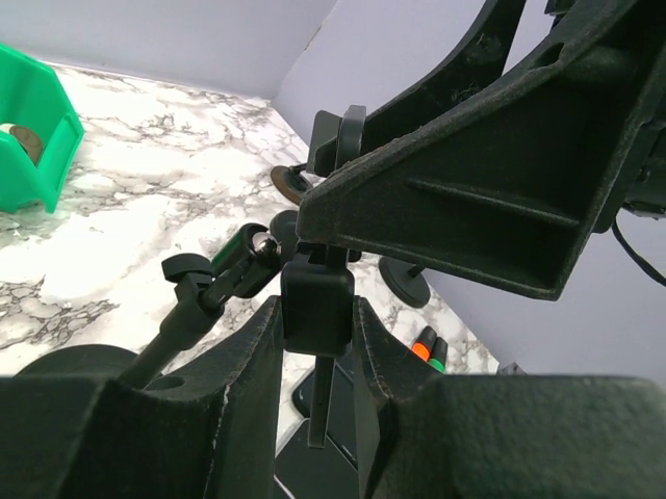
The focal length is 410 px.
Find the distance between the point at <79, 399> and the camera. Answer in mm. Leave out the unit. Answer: 34
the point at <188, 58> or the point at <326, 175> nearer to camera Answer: point at <326, 175>
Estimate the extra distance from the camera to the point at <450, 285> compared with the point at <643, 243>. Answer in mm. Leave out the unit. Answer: 168
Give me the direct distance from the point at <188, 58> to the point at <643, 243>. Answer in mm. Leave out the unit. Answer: 779
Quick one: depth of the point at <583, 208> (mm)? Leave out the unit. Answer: 109
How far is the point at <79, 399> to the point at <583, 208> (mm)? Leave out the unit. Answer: 118
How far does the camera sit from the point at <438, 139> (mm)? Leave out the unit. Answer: 113
